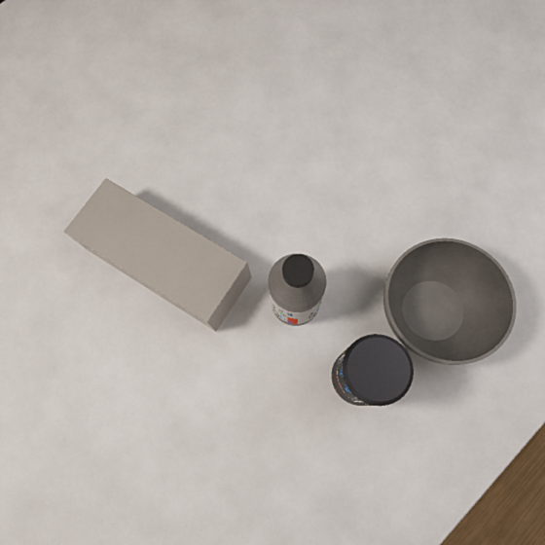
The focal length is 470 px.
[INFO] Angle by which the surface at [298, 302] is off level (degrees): 59
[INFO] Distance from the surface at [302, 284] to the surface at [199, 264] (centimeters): 14.2
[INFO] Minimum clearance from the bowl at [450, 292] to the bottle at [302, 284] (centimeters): 6.6
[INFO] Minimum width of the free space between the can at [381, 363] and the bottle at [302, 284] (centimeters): 5.3
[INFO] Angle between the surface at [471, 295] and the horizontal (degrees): 49
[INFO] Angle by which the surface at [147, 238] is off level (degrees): 0
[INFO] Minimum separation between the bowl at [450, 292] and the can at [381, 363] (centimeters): 1.8
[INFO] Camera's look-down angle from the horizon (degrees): 74
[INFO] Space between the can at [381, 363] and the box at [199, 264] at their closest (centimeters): 14.0
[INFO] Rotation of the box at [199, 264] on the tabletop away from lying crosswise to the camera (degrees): 32
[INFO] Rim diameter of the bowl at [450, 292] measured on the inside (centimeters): 13.3
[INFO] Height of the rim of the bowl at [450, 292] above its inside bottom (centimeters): 6.2
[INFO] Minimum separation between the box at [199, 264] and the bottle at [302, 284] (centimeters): 3.3
